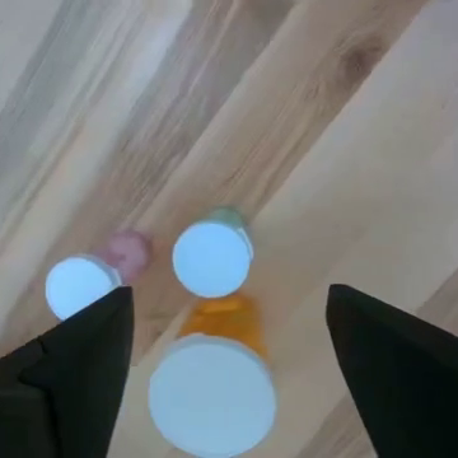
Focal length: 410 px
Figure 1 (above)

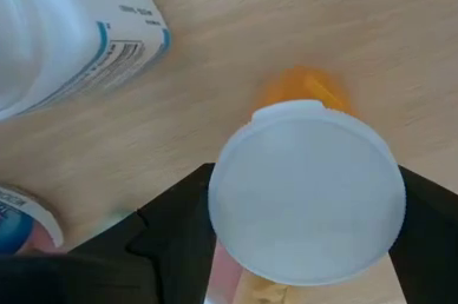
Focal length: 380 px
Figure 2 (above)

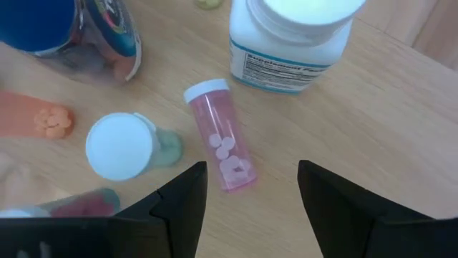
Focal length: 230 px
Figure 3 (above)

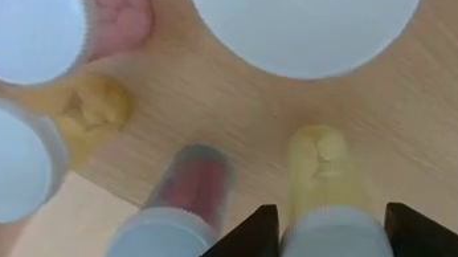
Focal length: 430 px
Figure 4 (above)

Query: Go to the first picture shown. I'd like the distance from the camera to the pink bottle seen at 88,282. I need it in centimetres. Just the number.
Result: 14.7
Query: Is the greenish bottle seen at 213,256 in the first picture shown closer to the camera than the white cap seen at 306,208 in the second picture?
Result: No.
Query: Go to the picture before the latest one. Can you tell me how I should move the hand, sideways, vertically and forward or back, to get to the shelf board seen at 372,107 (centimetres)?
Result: right by 8.2; up by 1.8; forward by 5.0
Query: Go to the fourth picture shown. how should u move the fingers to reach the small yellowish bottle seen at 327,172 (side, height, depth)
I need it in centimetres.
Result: left by 0.0; up by 0.9; forward by 1.2
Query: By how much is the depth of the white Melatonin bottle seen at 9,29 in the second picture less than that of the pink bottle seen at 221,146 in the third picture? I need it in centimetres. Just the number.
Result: 5.6
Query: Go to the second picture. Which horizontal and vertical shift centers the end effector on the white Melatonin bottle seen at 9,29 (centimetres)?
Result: left by 6.3; up by 4.5
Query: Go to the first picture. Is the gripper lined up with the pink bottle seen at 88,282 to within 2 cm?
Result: No.
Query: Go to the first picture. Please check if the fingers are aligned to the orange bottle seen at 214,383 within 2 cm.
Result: No.
